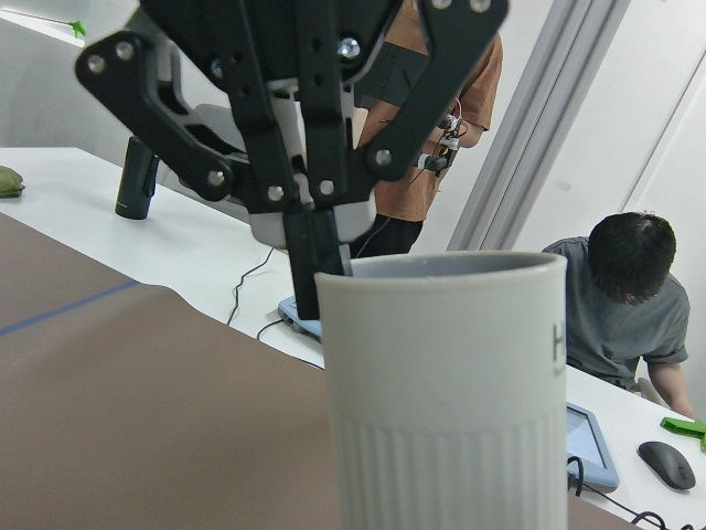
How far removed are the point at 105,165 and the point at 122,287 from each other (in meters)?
0.932

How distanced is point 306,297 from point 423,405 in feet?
0.177

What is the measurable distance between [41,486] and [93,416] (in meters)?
0.082

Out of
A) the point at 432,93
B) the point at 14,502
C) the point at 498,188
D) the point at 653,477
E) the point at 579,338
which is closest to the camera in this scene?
the point at 432,93

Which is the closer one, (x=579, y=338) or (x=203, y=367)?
(x=203, y=367)

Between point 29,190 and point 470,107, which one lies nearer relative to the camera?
point 29,190

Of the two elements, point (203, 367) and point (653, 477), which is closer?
point (203, 367)

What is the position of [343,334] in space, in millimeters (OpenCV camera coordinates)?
(-3, 20, 141)

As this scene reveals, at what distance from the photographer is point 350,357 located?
141 millimetres

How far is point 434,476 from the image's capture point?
134mm

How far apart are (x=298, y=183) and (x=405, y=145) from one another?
36 millimetres

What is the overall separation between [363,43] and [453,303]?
78 millimetres

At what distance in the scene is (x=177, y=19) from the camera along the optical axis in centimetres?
14.8

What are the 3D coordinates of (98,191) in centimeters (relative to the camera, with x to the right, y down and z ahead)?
(-62.3, -17.5, 124.3)

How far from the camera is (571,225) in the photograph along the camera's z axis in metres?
2.316

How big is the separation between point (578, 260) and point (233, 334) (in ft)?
3.952

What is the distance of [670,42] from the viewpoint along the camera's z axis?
6.684 ft

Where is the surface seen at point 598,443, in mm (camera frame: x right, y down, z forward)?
(411, 303, 858)

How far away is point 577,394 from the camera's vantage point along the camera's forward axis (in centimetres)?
109.2

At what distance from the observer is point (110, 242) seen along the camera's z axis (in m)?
1.014

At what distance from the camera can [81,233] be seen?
1.006 m

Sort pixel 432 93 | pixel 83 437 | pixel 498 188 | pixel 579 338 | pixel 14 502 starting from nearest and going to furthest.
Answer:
pixel 432 93, pixel 14 502, pixel 83 437, pixel 498 188, pixel 579 338

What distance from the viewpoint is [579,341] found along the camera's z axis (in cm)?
153.7
